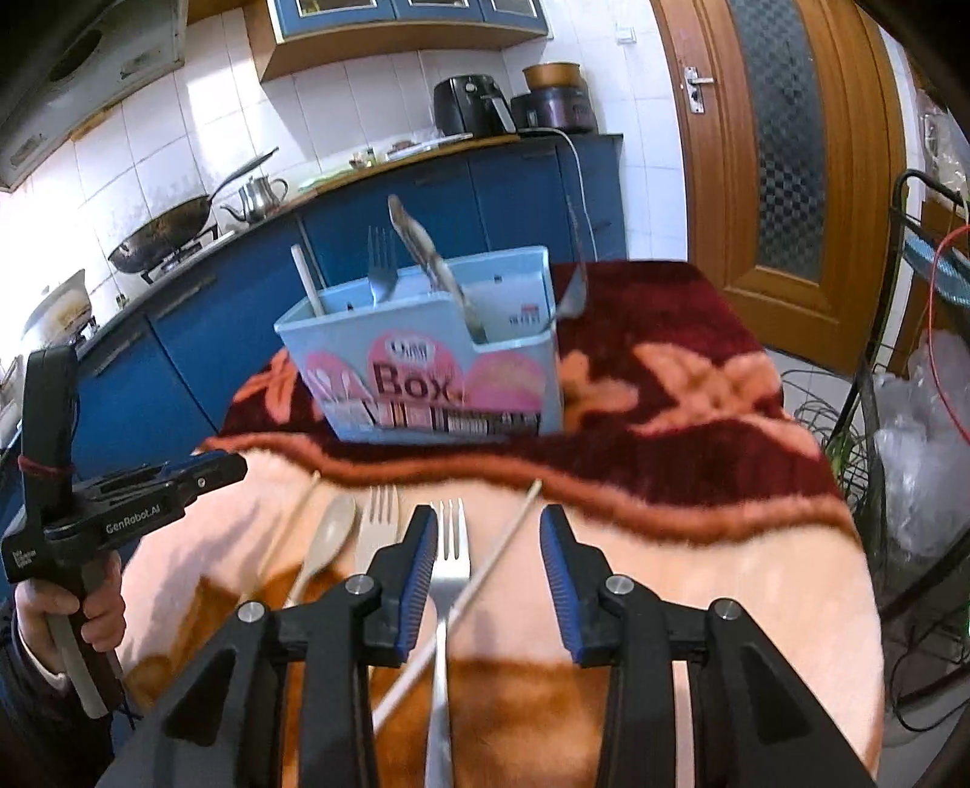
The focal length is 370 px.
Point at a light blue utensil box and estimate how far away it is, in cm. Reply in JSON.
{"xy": [399, 370], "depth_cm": 22.6}
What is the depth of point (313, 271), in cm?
69.3
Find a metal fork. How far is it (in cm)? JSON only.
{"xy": [453, 565], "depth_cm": 18.5}
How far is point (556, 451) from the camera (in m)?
0.23
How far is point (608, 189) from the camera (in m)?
1.19
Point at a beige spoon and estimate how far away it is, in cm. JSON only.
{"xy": [334, 526], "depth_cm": 21.6}
